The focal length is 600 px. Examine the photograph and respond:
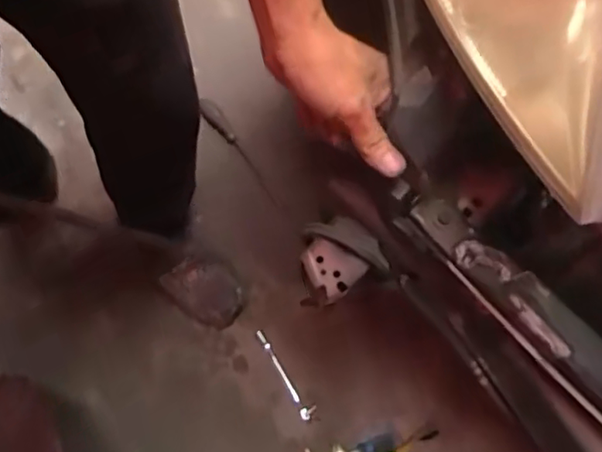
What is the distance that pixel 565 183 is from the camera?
13.35 inches

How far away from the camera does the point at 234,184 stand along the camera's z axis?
1.163m

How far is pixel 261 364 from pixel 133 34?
63.2 cm

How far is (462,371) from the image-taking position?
1039 mm

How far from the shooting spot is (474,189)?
1.676 ft

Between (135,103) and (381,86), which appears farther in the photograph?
(135,103)

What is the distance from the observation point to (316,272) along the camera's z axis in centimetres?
53.6

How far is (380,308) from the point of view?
3.551 ft

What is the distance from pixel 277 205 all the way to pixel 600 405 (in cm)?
78.8

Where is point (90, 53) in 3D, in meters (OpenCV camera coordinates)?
(-0.203, -0.167, 0.581)

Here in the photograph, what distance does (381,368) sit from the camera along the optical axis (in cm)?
104.5

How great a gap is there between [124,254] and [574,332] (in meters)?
0.849

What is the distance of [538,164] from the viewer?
34.7 cm

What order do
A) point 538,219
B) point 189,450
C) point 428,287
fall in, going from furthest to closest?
point 189,450 → point 428,287 → point 538,219

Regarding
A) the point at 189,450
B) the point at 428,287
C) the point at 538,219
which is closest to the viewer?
the point at 538,219

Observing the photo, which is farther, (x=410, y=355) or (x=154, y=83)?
(x=410, y=355)

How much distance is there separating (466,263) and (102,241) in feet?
2.604

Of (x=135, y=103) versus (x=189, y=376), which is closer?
(x=135, y=103)

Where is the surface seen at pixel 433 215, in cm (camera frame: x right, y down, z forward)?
(10.8, -0.9, 48.9)

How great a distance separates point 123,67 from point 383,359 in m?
0.682

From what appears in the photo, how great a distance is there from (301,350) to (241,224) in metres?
0.263

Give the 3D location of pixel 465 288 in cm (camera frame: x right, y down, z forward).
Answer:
(13.6, 5.2, 49.8)

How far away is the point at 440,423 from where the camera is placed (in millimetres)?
1012
